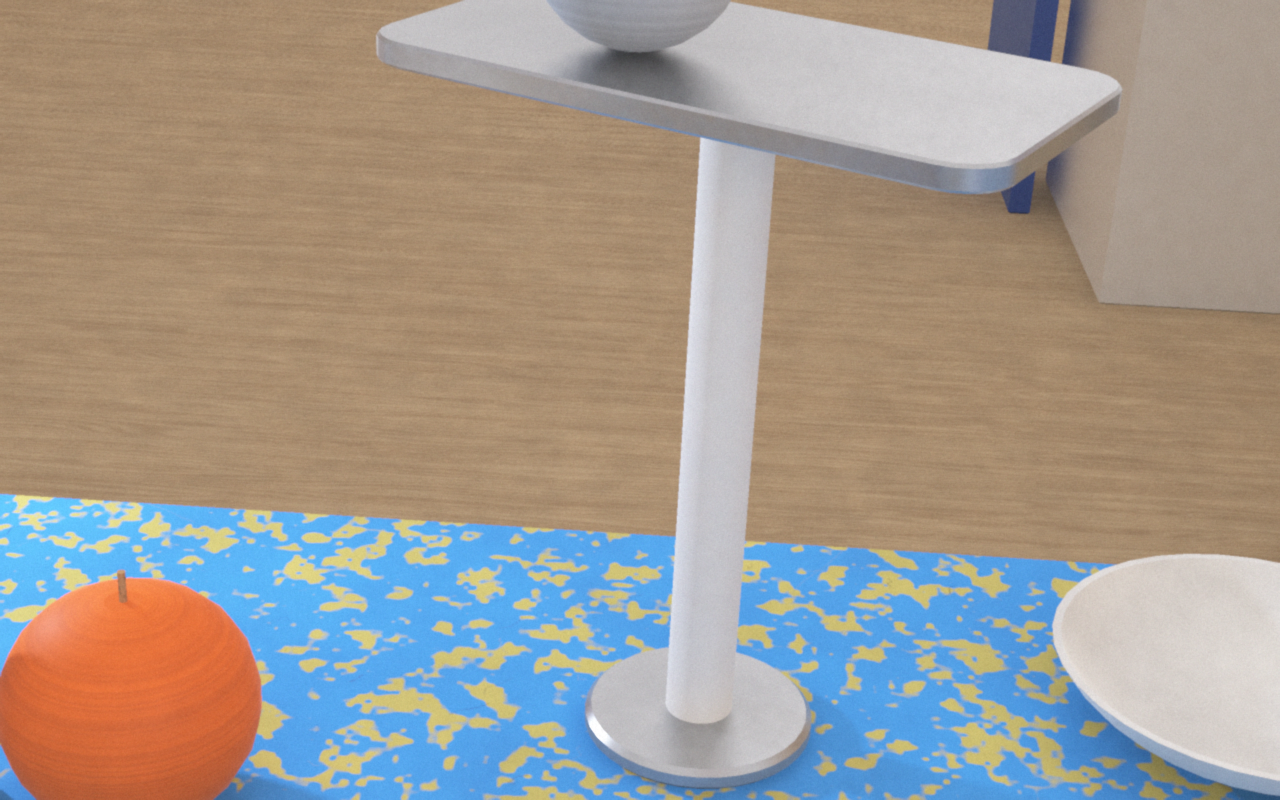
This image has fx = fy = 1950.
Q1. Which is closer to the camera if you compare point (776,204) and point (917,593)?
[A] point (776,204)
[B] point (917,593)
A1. [B]

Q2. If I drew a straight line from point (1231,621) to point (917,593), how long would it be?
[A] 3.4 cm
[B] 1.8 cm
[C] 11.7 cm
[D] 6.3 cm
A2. [C]

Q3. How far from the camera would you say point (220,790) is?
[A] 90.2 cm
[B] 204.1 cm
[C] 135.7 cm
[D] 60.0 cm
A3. [D]

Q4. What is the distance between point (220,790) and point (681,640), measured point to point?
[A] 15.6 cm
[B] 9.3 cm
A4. [A]

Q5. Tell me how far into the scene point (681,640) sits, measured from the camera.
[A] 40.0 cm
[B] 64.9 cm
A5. [B]

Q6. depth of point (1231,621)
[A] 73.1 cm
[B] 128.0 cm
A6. [A]

